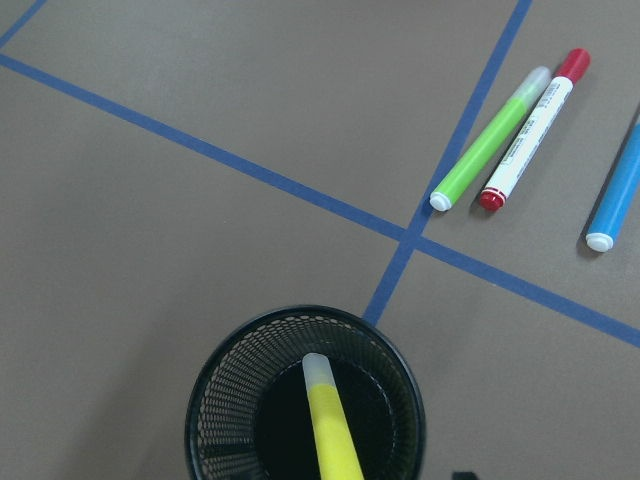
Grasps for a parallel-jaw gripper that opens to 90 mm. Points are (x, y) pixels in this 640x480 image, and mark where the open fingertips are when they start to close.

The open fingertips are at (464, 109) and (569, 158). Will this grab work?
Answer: Yes

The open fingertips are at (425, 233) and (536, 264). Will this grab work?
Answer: No

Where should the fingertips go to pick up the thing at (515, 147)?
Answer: [[479, 112], [555, 152]]

